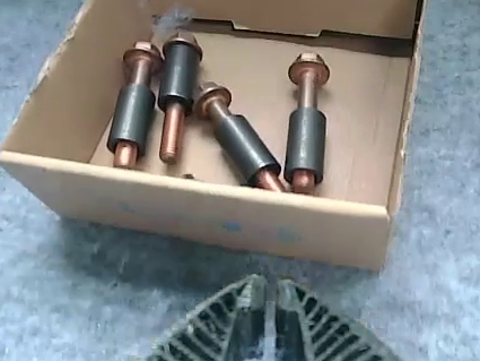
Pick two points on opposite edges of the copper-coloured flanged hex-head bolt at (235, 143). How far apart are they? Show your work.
True span ≈ 1.7 cm
Endpoints: (224, 151), (253, 130)
Apparent span = √((253 − 224)² + (151 − 130)²) = 36 px
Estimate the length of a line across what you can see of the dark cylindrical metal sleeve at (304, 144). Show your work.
True span ≈ 1.7 cm
Endpoints: (287, 144), (324, 146)
Apparent span = √((324 − 287)² + (146 − 144)²) = 37 px
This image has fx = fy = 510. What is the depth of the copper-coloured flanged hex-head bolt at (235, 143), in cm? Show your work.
Distance from the camera = focal length × true span ÷ apparent span = 510 × 1.7 ÷ 36 = 24.1 cm
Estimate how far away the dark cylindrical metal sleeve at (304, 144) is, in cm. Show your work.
Distance from the camera = focal length × true span ÷ apparent span = 510 × 1.7 ÷ 37 = 23.4 cm
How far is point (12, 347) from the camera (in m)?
0.209
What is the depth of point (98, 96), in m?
0.252
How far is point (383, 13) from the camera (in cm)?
26.0
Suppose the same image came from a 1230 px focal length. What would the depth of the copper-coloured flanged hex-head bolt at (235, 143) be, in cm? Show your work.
Distance from the camera = focal length × true span ÷ apparent span = 1230 × 1.7 ÷ 36 = 58.1 cm
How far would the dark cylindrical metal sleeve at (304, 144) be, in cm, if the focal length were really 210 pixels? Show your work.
Distance from the camera = focal length × true span ÷ apparent span = 210 × 1.7 ÷ 37 = 9.6 cm
